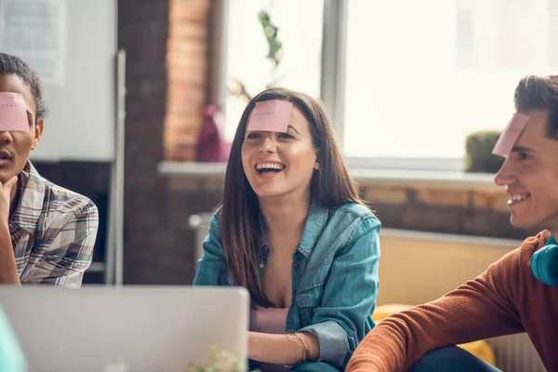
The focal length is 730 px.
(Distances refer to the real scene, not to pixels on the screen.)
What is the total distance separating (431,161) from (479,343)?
0.86m

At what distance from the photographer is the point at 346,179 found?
1854mm

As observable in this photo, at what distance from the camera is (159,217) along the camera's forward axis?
3553 mm

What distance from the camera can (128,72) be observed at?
3586 mm

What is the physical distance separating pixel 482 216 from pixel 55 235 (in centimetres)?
155

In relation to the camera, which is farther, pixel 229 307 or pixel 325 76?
pixel 325 76

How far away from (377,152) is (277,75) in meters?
0.62

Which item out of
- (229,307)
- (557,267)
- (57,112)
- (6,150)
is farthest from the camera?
(57,112)

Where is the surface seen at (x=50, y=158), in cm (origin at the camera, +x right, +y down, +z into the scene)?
(-90, -11, 287)

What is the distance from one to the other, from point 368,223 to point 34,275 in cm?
79

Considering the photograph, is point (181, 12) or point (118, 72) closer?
point (118, 72)

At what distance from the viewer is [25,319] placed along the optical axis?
88 cm

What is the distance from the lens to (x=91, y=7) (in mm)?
2896

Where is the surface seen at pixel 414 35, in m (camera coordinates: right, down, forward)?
(0.55, -0.62, 2.98)

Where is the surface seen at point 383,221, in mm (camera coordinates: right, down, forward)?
(413, 141, 2873)

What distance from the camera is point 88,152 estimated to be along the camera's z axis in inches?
114

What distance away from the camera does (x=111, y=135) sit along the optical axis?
2924mm

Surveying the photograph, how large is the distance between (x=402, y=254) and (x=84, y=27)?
1.53m

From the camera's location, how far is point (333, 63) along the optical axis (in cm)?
319

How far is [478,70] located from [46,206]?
1.78 meters

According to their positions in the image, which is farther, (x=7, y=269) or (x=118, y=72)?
(x=118, y=72)

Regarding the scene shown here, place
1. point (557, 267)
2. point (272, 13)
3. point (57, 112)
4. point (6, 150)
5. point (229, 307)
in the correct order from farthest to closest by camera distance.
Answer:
1. point (272, 13)
2. point (57, 112)
3. point (6, 150)
4. point (557, 267)
5. point (229, 307)

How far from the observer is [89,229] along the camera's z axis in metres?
1.75
